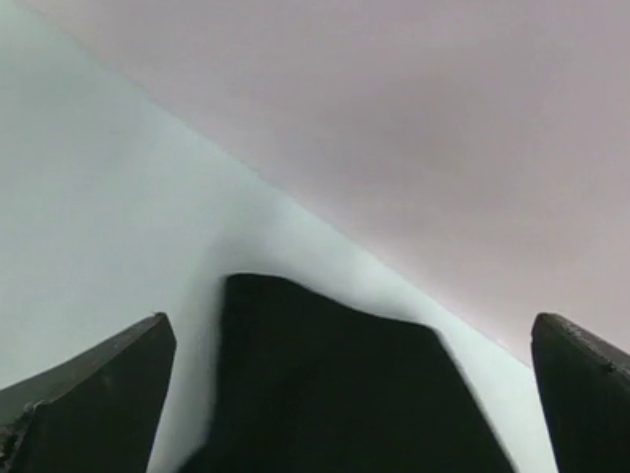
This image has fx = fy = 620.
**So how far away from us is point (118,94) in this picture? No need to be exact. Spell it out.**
twenty-two centimetres

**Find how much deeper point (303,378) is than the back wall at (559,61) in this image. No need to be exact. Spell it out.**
nine centimetres

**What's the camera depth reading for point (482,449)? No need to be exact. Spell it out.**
twenty-four centimetres

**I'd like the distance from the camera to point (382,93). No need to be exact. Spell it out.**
seventeen centimetres

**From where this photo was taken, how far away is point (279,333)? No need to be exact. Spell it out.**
twenty-two centimetres

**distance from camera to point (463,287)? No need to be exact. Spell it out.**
twenty-four centimetres

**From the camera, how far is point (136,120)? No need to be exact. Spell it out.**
twenty-two centimetres

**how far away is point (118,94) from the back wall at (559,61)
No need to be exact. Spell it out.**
fifteen centimetres

